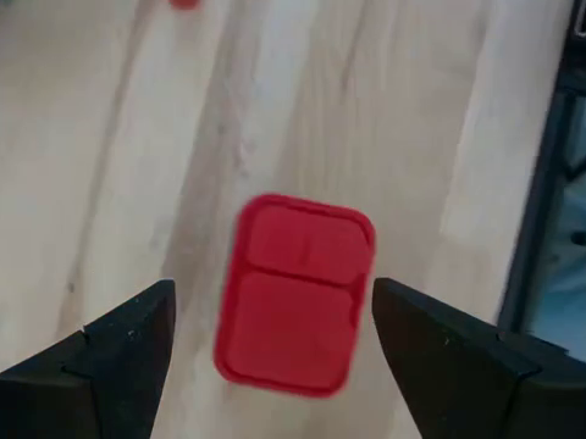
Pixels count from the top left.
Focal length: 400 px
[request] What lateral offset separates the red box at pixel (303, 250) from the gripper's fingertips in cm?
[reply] right by 1.2 centimetres
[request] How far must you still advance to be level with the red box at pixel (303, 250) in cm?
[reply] 2.0 centimetres
